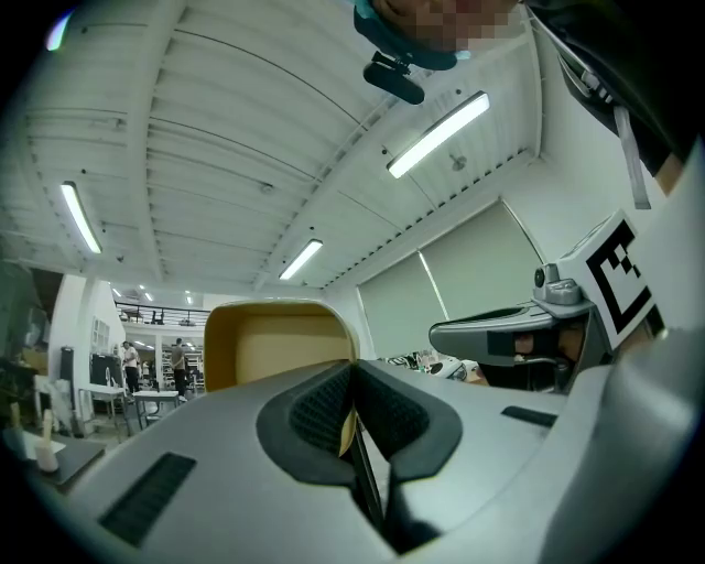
[request] Could you figure out which of the point at [232, 221] and the point at [334, 269] is farther away?
1) the point at [232, 221]
2) the point at [334, 269]
[reply] 2)
[request] Checking: how far is the point at [329, 241] from my camera right now?
1) 172 centimetres
2) 310 centimetres
3) 560 centimetres
4) 95 centimetres
[reply] 2)
[request] depth from camera for the point at [396, 144]
1) 100 centimetres
2) 158 centimetres
[reply] 2)
[request] How far back from the lens is the point at [198, 264]?
1) 80 centimetres
2) 316 centimetres
3) 159 centimetres
[reply] 2)
[request] What's the depth to the point at [273, 152]?
1) 336 centimetres
2) 154 centimetres
[reply] 2)
